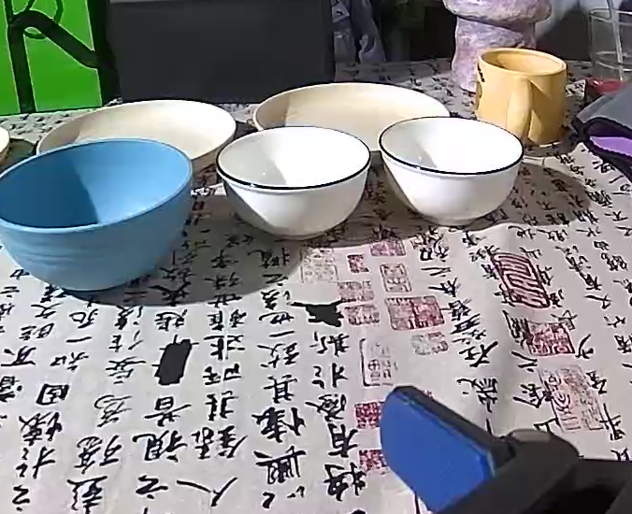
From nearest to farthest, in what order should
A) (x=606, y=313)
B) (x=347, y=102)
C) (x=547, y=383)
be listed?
1. (x=547, y=383)
2. (x=606, y=313)
3. (x=347, y=102)

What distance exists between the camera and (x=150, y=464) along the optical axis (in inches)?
13.64

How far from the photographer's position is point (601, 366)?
42.8 cm

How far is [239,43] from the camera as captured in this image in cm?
81.5

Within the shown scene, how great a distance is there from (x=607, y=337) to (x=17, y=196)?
0.45 m

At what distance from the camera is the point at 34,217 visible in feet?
1.68

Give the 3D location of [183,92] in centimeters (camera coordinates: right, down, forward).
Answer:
(-16.4, -20.9, 85.4)

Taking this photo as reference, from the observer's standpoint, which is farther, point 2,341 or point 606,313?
point 606,313

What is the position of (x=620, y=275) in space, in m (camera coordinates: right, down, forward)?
(0.245, 0.016, 0.517)

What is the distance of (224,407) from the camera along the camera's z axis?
1.268 ft

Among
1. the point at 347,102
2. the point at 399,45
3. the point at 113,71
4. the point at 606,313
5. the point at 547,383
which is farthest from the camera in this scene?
the point at 399,45

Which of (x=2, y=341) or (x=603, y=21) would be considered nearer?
(x=2, y=341)

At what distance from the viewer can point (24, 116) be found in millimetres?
848

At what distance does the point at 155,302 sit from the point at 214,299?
0.04 meters

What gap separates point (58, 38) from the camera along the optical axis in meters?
0.82

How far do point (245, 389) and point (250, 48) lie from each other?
532mm

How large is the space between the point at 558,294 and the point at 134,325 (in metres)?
0.31

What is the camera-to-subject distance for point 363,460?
0.35 m

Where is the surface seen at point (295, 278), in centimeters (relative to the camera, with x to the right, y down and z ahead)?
(-1.5, 1.5, 51.0)

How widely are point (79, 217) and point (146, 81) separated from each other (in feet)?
1.18

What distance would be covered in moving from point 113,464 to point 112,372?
78 mm

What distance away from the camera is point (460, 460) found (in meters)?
0.11

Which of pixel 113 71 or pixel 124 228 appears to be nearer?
pixel 124 228
